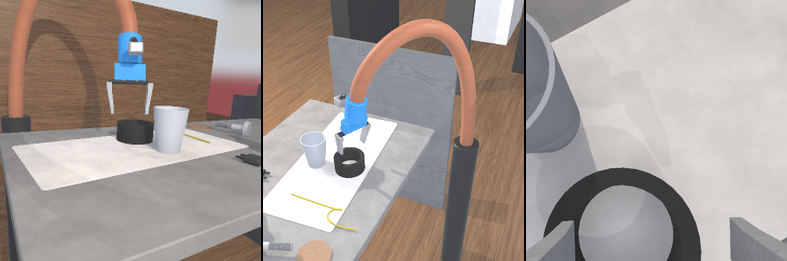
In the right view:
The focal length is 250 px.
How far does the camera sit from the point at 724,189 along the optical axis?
21.4cm

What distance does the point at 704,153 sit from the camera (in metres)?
0.22

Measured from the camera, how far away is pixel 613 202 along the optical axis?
0.678ft

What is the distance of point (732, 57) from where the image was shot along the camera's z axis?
23.7cm

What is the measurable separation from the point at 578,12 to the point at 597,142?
5.14 inches

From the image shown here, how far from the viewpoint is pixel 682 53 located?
23.5cm

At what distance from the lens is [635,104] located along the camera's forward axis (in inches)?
8.81

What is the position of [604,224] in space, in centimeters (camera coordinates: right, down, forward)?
(-4.2, 7.6, 20.3)

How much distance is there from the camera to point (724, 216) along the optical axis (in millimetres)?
210

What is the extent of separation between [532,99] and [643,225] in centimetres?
14.3

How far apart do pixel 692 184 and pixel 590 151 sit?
3.53 inches

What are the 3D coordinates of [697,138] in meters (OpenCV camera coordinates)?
(0.034, 0.007, 0.221)

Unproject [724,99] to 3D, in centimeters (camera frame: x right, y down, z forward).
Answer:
(5.8, -2.7, 22.9)

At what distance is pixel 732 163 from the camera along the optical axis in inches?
8.59

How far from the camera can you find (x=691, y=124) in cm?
22.3
